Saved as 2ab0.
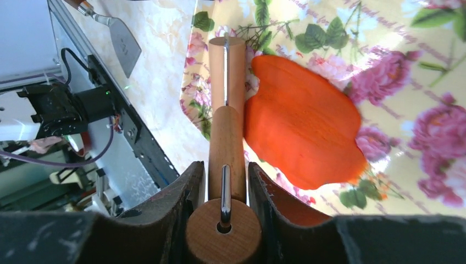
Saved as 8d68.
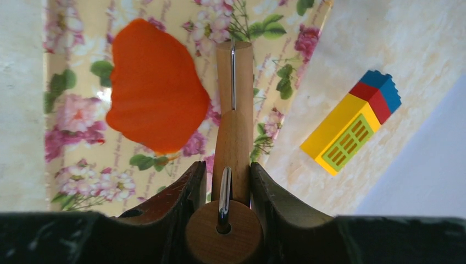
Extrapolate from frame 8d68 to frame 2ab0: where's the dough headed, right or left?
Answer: Right
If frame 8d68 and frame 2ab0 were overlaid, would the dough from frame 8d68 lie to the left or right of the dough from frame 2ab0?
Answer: Left
